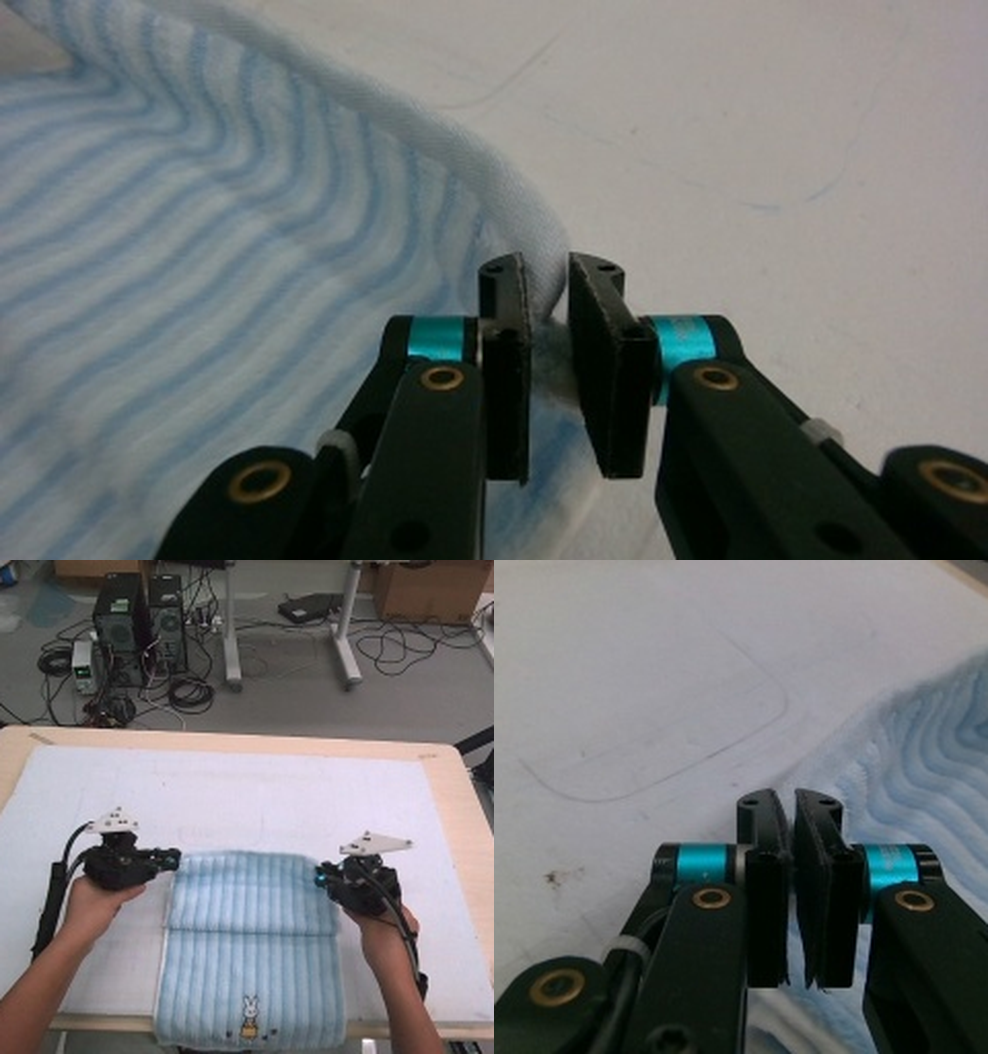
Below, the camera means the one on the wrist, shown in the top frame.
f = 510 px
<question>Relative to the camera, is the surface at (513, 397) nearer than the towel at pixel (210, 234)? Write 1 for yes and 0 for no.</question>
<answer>1</answer>
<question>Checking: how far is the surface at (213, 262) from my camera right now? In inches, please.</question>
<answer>6.6 inches</answer>
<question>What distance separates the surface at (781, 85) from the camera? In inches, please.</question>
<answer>8.6 inches</answer>
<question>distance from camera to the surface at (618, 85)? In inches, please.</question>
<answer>8.7 inches</answer>
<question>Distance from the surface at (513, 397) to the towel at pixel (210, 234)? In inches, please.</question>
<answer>5.6 inches</answer>
